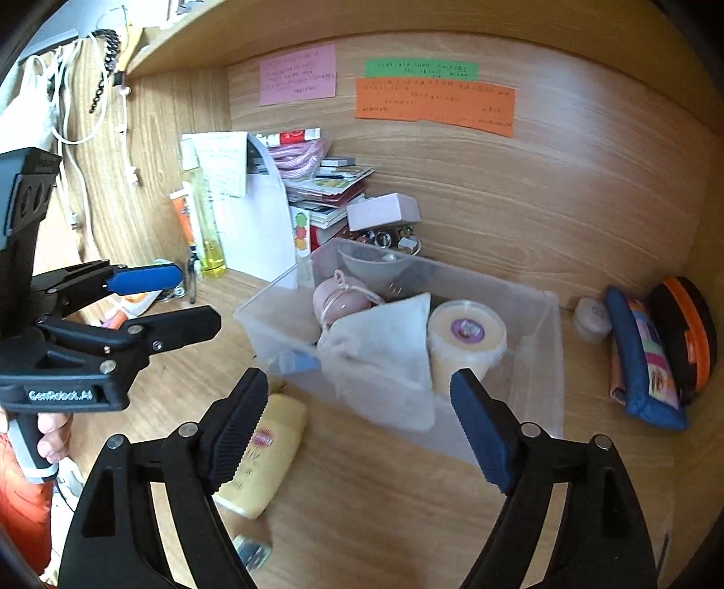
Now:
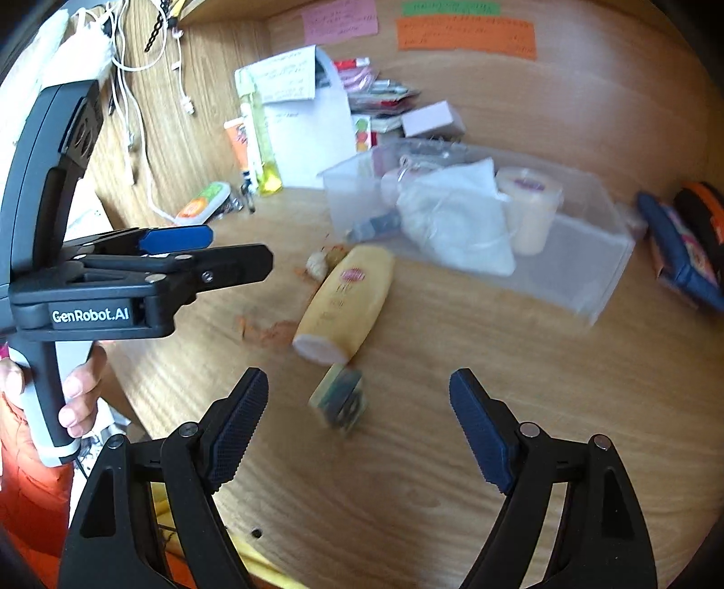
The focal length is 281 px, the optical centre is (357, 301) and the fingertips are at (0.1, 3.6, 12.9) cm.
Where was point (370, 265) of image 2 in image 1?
[280, 427]
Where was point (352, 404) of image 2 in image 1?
[255, 560]
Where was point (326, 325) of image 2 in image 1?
[233, 493]
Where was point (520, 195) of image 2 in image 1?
[451, 352]
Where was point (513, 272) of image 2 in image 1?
[431, 427]
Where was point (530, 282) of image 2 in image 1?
[446, 439]
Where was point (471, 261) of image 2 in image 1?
[386, 418]
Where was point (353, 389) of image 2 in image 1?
[255, 552]
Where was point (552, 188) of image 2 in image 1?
[491, 342]
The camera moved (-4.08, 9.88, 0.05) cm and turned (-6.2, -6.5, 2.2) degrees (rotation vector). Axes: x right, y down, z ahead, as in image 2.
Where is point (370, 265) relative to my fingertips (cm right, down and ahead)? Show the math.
Same point in image 1: (280, 427)
Lens distortion: too large to triangulate
Depth ≈ 20.0 cm
Right of the camera = (x − centre x) × depth / focal length = (370 − 357) × 20.0 / 281 = 0.9 cm
Down from the camera = (y − centre y) × depth / focal length = (265 − 301) × 20.0 / 281 = -2.6 cm
Offset = (right, down, depth) − fingertips = (0.9, -2.6, 20.0) − (0.1, 3.6, 12.9) = (0.8, -6.2, 7.1) cm
Is that point where the fingertips would close? no
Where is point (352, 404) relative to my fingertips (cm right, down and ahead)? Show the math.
Same point in image 1: (255, 560)
Lens distortion: too large to triangulate
Depth ≈ 13.0 cm
Right of the camera ≈ -0.3 cm
Down from the camera ≈ 5.0 cm
Offset = (right, down, depth) − fingertips = (-0.3, 5.0, 13.0) − (0.1, 3.6, 12.9) = (-0.4, 1.4, 0.1) cm
Is that point where the fingertips would close? maybe
